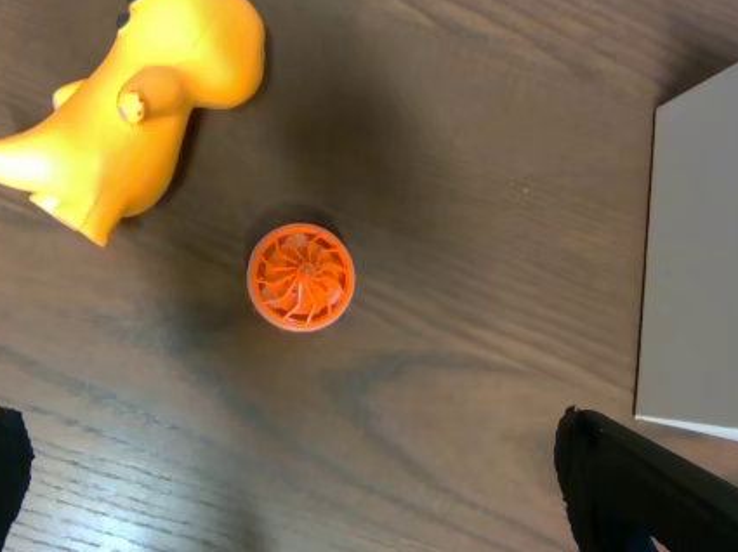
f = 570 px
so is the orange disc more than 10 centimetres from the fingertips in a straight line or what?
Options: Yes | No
Yes
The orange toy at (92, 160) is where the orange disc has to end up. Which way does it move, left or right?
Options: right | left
left
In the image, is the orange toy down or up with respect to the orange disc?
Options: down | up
up
